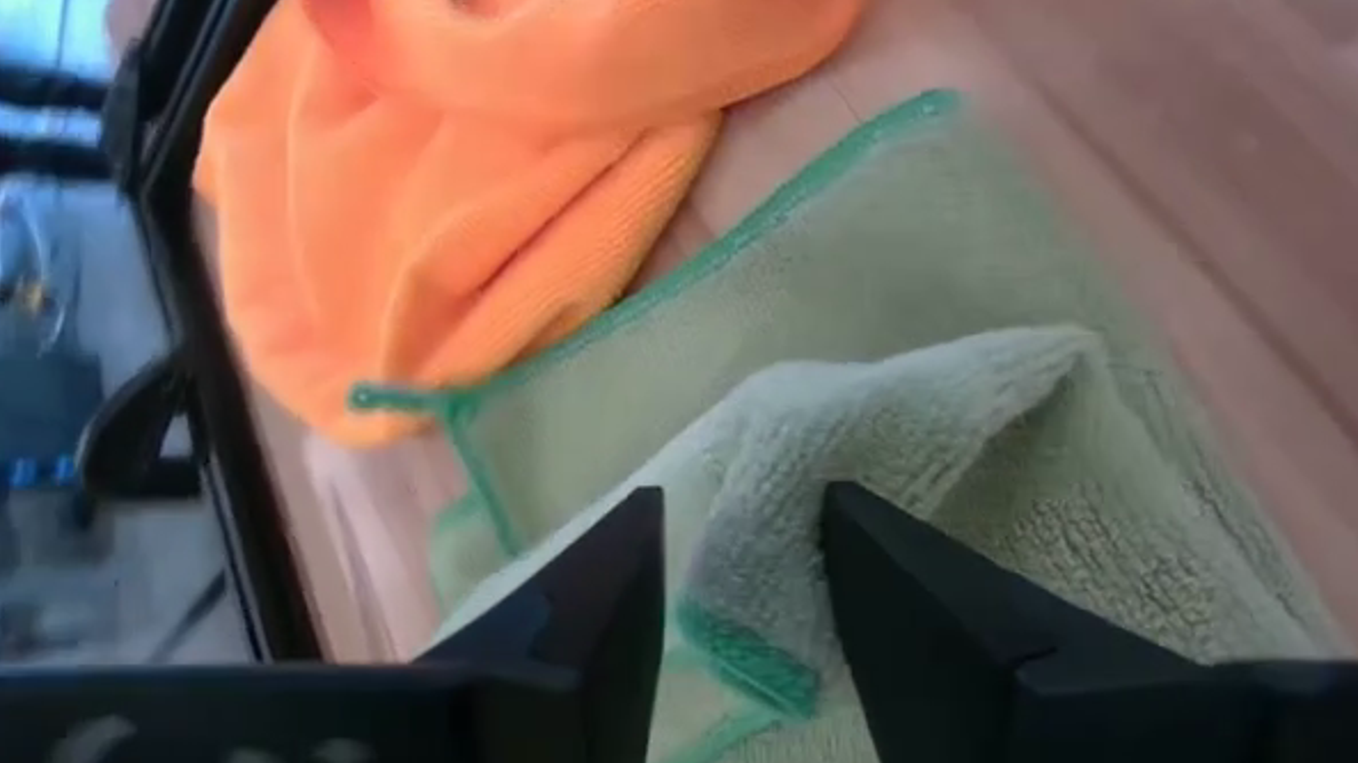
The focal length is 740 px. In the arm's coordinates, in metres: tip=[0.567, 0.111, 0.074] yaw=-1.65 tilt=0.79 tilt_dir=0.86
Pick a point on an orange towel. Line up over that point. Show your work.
Orange towel: at (459, 138)
Going straight down, the gripper lands at: (739, 517)
Error right in the picture ≈ -0.124 m
Error up in the picture ≈ 0.104 m
Picture right, in the arm's axes = (cos(yaw), sin(yaw)) = (cos(-1.65), sin(-1.65)) = (-0.079, -0.997)
Picture up, in the arm's axes = (-sin(yaw), cos(yaw)) = (0.997, -0.079)
Move = error right * picture right + error up * picture up = -0.124 * (-0.079, -0.997) + 0.104 * (0.997, -0.079) = (0.113, 0.115) m
Goal = tip + move = (0.567, 0.111) + (0.113, 0.115) = (0.680, 0.226) m
Distance to move = sqrt(0.113^2 + 0.115^2) = 0.161 m
Lined up before the move (within 0.02 m)? 0.161 >= 0.02, so no
